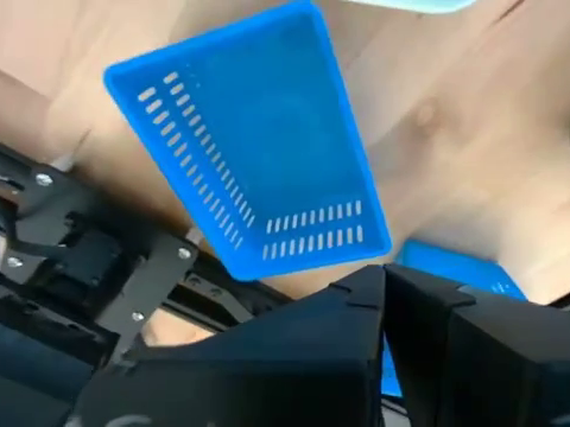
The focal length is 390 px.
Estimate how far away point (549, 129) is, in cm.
24.8
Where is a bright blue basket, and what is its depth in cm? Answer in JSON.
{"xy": [232, 100], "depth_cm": 24.1}
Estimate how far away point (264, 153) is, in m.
0.27
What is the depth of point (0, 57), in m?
0.23
